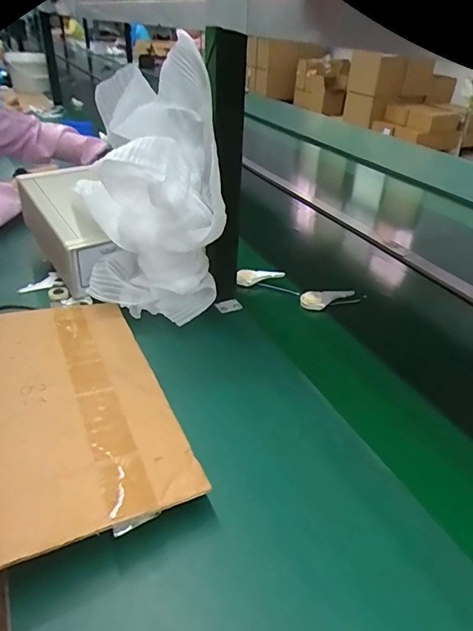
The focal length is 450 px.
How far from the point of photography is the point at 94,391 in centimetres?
53.0

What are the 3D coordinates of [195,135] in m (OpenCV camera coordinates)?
(-0.061, -0.265, 0.658)

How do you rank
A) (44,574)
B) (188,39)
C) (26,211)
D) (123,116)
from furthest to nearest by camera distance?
1. (26,211)
2. (123,116)
3. (188,39)
4. (44,574)

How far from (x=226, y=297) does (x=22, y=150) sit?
765 millimetres

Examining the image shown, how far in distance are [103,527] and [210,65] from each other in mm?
540

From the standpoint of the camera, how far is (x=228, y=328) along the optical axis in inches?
28.03

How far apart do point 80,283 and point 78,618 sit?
488 millimetres

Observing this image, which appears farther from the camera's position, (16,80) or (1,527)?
(16,80)

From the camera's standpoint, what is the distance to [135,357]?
581 millimetres

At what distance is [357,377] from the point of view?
27.20 inches

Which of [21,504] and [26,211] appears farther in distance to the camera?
[26,211]

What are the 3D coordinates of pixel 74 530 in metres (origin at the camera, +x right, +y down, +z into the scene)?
(-0.139, 0.185, 0.385)

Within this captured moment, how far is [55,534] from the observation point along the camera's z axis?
0.38 metres

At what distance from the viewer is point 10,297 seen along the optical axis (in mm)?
769

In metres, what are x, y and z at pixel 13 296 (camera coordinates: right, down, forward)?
(-0.386, -0.032, 0.774)

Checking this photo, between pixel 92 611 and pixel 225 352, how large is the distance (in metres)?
0.37

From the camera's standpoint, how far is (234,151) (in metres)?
0.62

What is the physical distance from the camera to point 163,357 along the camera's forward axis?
64.4 cm

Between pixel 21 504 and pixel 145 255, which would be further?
pixel 145 255

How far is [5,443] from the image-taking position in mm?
445

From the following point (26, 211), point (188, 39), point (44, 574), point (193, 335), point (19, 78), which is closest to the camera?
point (44, 574)

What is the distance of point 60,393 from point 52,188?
424 mm

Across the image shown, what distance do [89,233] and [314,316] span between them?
403 millimetres
